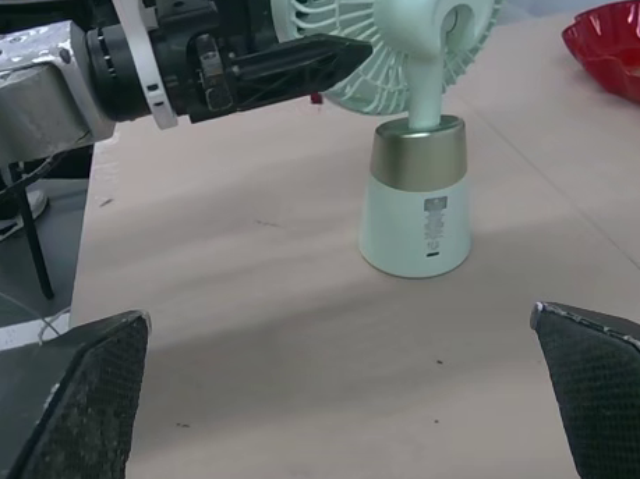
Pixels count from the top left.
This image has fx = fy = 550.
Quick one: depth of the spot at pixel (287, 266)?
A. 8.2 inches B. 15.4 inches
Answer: B.
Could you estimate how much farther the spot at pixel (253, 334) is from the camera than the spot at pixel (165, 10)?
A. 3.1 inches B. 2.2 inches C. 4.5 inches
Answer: A.
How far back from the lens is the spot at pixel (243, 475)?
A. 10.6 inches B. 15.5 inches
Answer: A.
